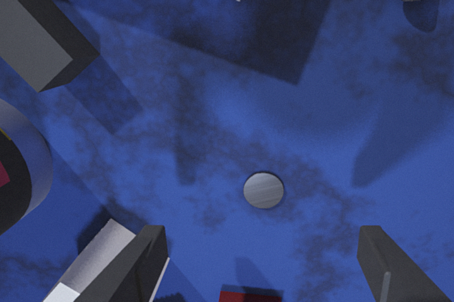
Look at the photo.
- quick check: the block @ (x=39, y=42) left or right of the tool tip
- left
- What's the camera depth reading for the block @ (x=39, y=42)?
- 109 millimetres
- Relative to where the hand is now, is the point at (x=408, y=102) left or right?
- right
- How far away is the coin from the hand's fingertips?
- 34 millimetres
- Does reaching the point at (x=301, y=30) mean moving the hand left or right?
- right
